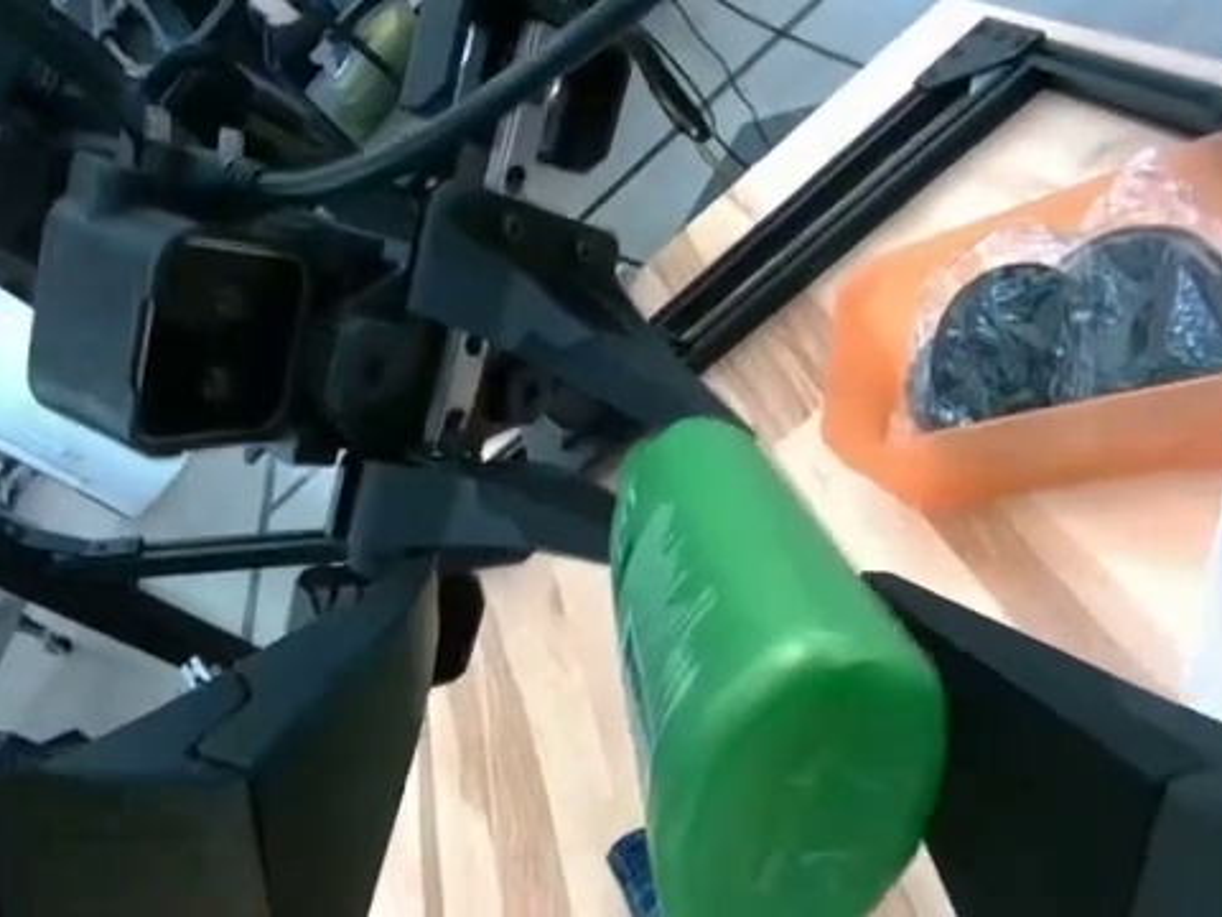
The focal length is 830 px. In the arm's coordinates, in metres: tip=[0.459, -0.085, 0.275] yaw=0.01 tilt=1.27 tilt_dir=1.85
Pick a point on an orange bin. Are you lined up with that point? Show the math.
Orange bin: pixel (1078, 294)
Where the gripper would land, going straight down: below the picture
Offset right in the picture ≈ 0.093 m
Offset up in the picture ≈ 0.250 m
Picture right, in the arm's axes = (cos(yaw), sin(yaw)) = (cos(0.01), sin(0.01)) = (1.000, 0.010)
Picture up, in the arm's axes = (-sin(yaw), cos(yaw)) = (-0.010, 1.000)
Move = offset right × picture right + offset up × picture up = 0.093 × (1.000, 0.010) + 0.250 × (-0.010, 1.000) = (0.090, 0.251) m
Target = tip + move = (0.459, -0.085) + (0.090, 0.251) = (0.549, 0.166) m
Distance to move = √(0.090² + 0.251²) = 0.267 m
Lined up (within 0.02 m)? 0.267 ≥ 0.02, so no
